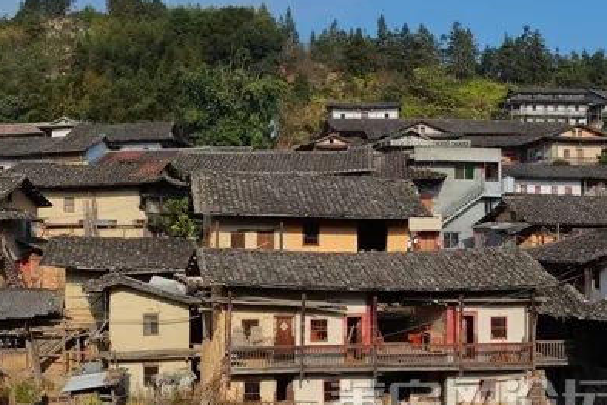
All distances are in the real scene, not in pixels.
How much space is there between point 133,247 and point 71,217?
9890mm

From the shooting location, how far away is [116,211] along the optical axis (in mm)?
41172

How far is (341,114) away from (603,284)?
4905 centimetres

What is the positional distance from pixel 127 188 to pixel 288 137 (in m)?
34.2

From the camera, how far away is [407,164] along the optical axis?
48.0 m

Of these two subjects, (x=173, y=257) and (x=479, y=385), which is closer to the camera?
(x=479, y=385)

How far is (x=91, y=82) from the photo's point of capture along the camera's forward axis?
251 ft

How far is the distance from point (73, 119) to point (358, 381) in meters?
49.9

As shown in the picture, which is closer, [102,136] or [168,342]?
[168,342]

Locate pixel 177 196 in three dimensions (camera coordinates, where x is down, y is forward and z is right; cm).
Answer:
(-32, 4290, -650)

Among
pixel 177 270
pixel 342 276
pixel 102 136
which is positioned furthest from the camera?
pixel 102 136

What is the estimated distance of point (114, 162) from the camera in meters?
46.4

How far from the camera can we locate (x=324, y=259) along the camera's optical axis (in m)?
26.6

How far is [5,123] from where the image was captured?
70.6 m

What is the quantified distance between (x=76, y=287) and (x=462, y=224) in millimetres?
23981

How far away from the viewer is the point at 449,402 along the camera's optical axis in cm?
2630

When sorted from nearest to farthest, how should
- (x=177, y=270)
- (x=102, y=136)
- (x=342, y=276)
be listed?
(x=342, y=276)
(x=177, y=270)
(x=102, y=136)

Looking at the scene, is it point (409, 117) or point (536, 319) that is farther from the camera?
point (409, 117)

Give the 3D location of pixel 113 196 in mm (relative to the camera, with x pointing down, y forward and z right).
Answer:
(-309, 41186, -9497)

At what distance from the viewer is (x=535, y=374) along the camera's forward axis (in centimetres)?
2712

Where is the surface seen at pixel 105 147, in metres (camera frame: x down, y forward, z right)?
(-3.85, 57.25, -13.75)

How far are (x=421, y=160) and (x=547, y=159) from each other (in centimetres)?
1812

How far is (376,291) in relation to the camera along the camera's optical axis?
2539 centimetres
